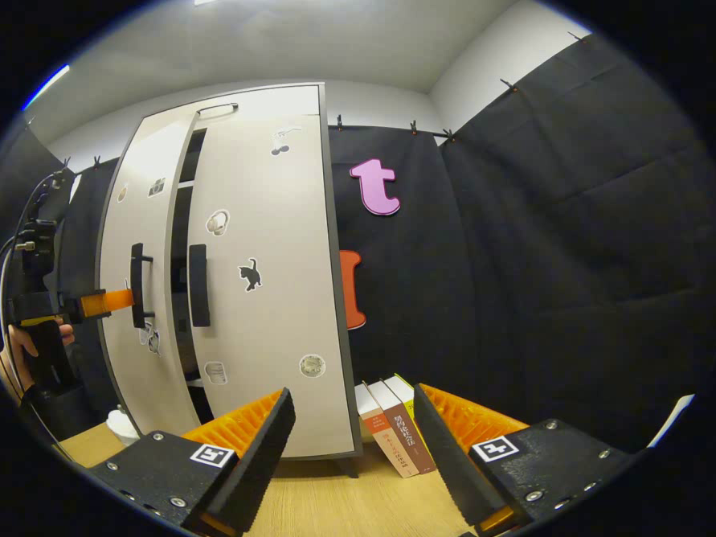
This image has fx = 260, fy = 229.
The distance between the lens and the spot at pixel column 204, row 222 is 39cm.
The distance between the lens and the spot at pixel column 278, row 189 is 42cm.
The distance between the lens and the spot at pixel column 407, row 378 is 85cm.
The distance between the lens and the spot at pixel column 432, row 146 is 107cm.
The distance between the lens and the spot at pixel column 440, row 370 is 86cm.
